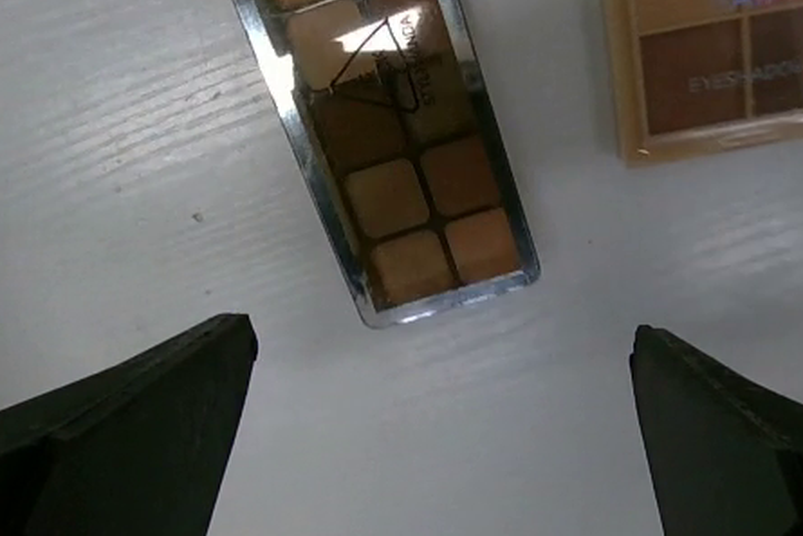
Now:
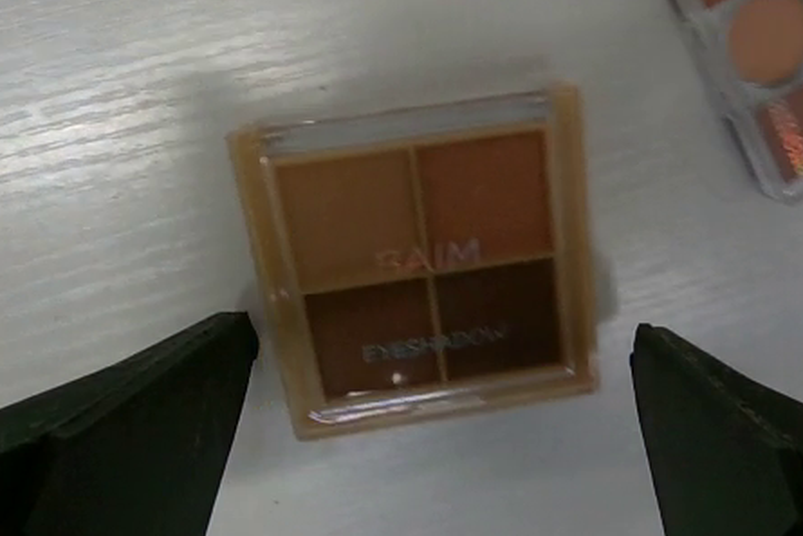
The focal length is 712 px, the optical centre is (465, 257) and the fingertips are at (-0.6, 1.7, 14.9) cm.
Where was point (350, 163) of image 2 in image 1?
out of view
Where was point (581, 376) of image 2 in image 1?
out of view
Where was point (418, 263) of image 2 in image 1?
[739, 1]
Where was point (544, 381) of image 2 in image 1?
out of view
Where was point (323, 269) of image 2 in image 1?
[658, 12]
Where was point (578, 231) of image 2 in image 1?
out of view
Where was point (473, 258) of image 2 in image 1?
out of view
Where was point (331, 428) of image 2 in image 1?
[653, 159]
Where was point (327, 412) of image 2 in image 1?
[653, 143]
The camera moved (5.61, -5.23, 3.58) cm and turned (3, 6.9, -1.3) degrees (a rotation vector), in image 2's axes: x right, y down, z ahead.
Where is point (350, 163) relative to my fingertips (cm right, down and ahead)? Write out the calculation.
Match in image 1: out of view, so can't triangulate
Estimated depth ≈ 13.8 cm
Right of the camera = (x − centre x) × depth / focal length = (350 − 465) × 13.8 / 712 = -2.2 cm
Down from the camera = (y − centre y) × depth / focal length = (163 − 257) × 13.8 / 712 = -1.8 cm
Offset = (right, down, depth) − fingertips = (-2.2, -1.8, 13.8) − (-0.6, 1.7, 14.9) = (-1.6, -3.5, -1.1) cm
If I closed now, would that point be between the fingertips? no
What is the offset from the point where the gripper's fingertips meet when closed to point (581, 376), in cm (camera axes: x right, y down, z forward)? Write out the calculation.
Match in image 1: out of view, so can't triangulate
Estimated depth ≈ 15.8 cm
Right of the camera = (x − centre x) × depth / focal length = (581 − 465) × 15.8 / 712 = 2.6 cm
Down from the camera = (y − centre y) × depth / focal length = (376 − 257) × 15.8 / 712 = 2.6 cm
Offset = (right, down, depth) − fingertips = (2.6, 2.6, 15.8) − (-0.6, 1.7, 14.9) = (3.2, 0.9, 0.9) cm
If I closed now, would that point be between the fingertips? maybe
